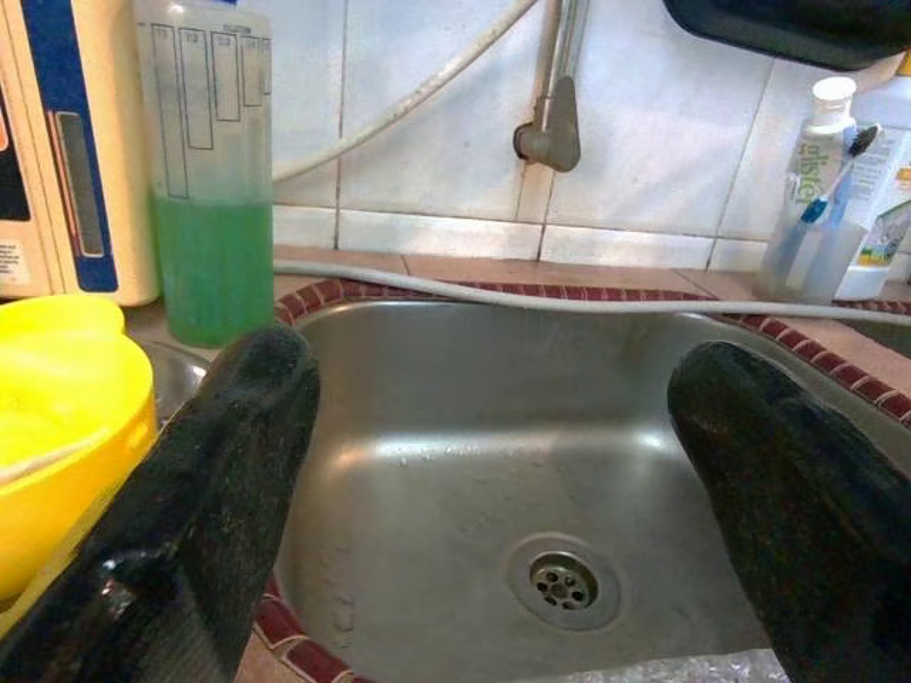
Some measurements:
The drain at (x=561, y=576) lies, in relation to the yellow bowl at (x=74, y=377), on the right side of it in the image.
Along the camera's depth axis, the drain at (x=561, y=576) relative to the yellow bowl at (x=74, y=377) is farther.
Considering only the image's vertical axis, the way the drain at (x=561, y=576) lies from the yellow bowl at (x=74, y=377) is down.
